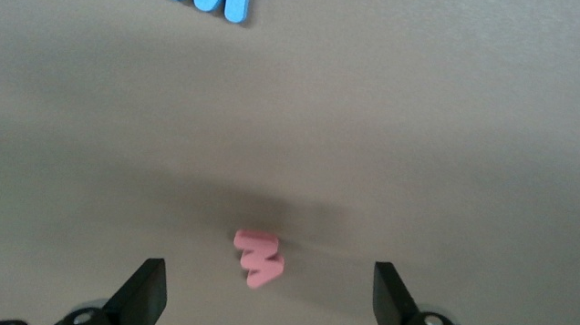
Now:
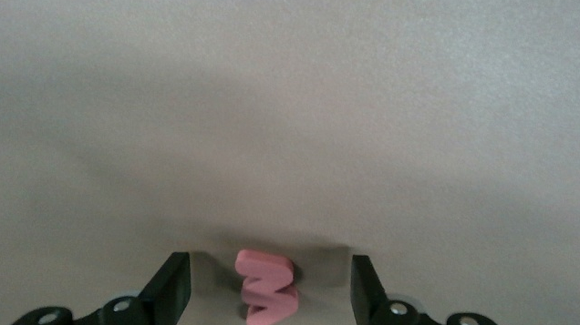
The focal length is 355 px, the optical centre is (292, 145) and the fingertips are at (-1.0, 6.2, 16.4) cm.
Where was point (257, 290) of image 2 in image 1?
[252, 259]
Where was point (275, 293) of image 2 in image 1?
[267, 260]
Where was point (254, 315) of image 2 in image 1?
[250, 276]
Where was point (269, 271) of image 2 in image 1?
[259, 245]
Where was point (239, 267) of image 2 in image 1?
[236, 243]
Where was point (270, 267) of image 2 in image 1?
[259, 242]
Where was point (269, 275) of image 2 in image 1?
[259, 248]
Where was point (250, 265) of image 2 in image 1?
[244, 242]
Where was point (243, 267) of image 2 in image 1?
[239, 243]
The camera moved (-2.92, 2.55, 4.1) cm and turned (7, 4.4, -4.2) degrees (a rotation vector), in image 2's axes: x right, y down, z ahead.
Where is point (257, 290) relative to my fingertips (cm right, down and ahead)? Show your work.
Same point in image 1: (252, 259)
Lens distortion: small
Corrected for the turn = (252, 259) rotated by (-7, -4.4, 4.2) degrees = (211, 306)
Shift in x = 211 − 257 = -46 px
Pixels from centre = 211 − 292 = -81 px
Depth = (focal length × move right − pixels from centre × move ahead) / shift = (355 × (-2.92) − (-81) × 4.1) / (-46) = (-1036.6 − (-332.1)) / (-46) = -704.5 / (-46) = 15.3 cm
Right of the camera = (x − centre x) × depth / focal length = (257 − 292) × 15.3 / 355 = -1.5 cm
Down from the camera = (y − centre y) × depth / focal length = (290 − 145) × 15.3 / 355 = 6.2 cm
From the fingertips = (right, down, depth) − fingertips = (-1.5, 6.2, 15.3) − (-1.0, 6.2, 16.4) = (-0.5, 0.0, -1.1) cm
Between the fingers? yes
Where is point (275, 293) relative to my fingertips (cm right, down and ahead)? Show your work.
Same point in image 1: (267, 260)
Lens distortion: small
Corrected for the turn = (267, 260) rotated by (-7, -4.4, 4.2) degrees = (227, 308)
Shift in x = 227 − 275 = -48 px
Pixels from centre = 227 − 292 = -65 px
Depth = (focal length × move right − pixels from centre × move ahead) / shift = (355 × (-2.92) − (-65) × 4.1) / (-48) = (-1036.6 − (-266.5)) / (-48) = -770.1 / (-48) = 16.0 cm
Right of the camera = (x − centre x) × depth / focal length = (275 − 292) × 16.0 / 355 = -0.8 cm
Down from the camera = (y − centre y) × depth / focal length = (293 − 145) × 16.0 / 355 = 6.7 cm
From the fingertips = (right, down, depth) − fingertips = (-0.8, 6.7, 16.0) − (-1.0, 6.2, 16.4) = (0.2, 0.5, -0.4) cm
Between the fingers? yes
